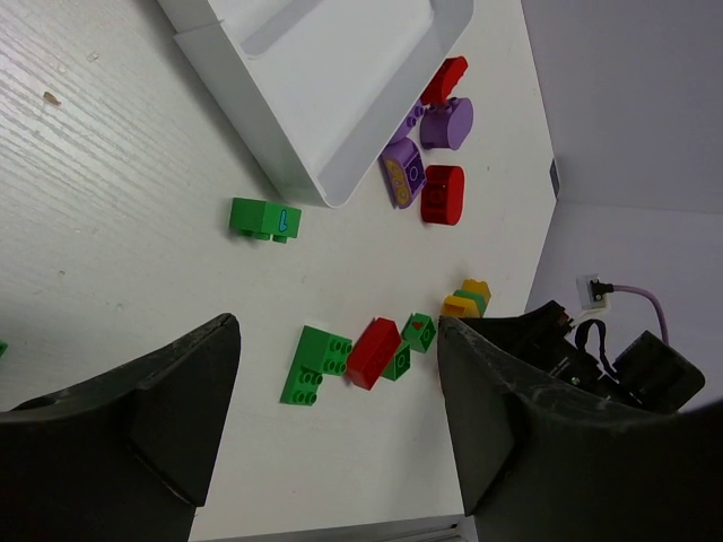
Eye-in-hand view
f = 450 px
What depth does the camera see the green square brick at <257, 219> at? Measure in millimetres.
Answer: roughly 271 millimetres
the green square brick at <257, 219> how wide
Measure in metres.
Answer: roughly 0.024 metres
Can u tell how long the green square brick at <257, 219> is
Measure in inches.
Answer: roughly 1.7 inches
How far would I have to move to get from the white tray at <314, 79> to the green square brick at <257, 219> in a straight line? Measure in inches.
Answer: roughly 4.8 inches
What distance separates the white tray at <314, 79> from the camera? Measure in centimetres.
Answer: roughly 31.9 centimetres
